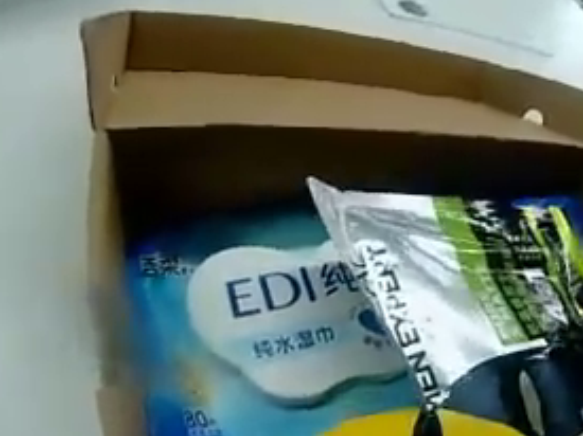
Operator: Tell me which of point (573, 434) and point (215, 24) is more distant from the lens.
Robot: Point (215, 24)
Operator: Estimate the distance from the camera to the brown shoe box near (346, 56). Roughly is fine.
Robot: Around 0.32m
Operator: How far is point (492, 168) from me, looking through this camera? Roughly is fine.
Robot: Around 0.22m
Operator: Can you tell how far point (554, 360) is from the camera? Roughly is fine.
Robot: Around 0.14m
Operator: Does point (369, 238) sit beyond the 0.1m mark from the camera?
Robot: Yes
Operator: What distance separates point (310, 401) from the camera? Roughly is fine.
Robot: Around 0.16m
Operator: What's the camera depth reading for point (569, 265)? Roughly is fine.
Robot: Around 0.17m
